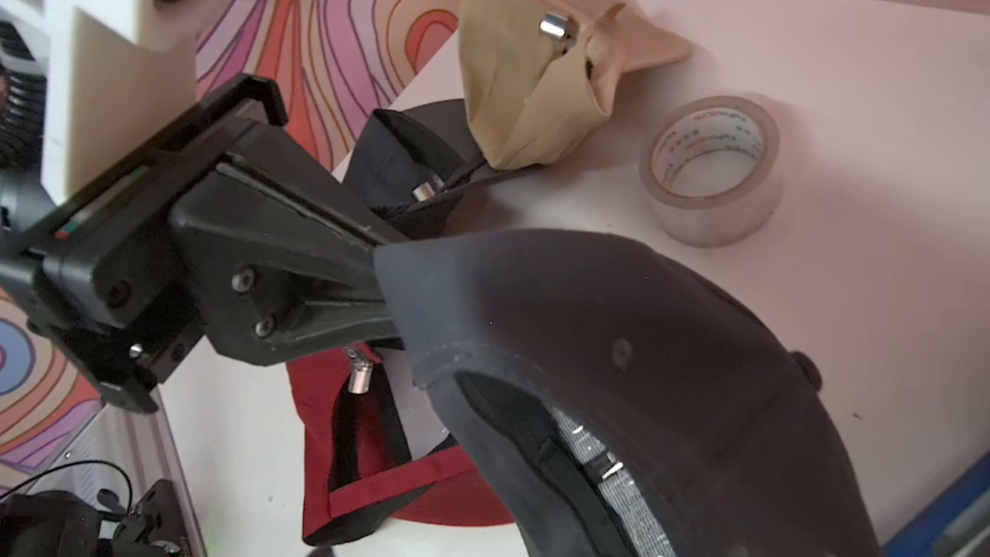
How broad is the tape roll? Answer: 97 millimeters.
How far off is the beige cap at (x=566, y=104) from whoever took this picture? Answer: 404 millimeters.
